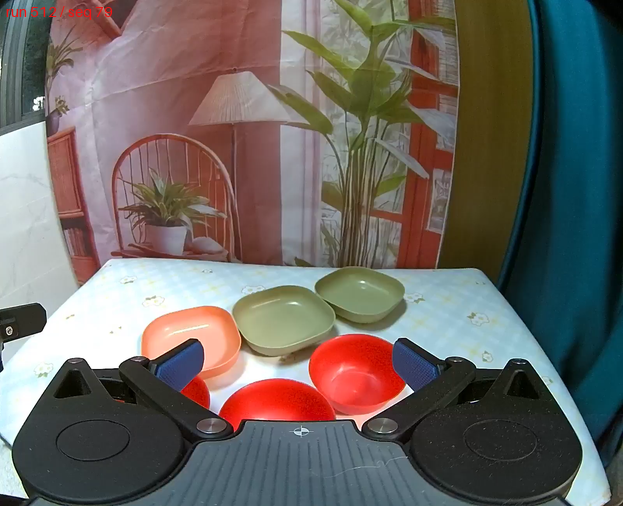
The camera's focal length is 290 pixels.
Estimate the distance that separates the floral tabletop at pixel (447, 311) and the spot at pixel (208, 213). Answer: approx 60.0 cm
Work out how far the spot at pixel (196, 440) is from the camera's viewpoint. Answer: 5.3 cm or so.
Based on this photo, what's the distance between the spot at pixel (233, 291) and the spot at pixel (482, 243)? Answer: My estimate is 62.6 cm.
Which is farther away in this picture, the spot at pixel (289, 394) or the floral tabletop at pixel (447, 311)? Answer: The floral tabletop at pixel (447, 311), I'd say.
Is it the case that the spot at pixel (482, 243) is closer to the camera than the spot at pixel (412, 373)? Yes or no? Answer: No
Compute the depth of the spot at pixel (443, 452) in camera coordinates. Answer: I'd say 4.4 cm.
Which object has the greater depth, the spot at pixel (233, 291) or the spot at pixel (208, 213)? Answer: Probably the spot at pixel (208, 213).
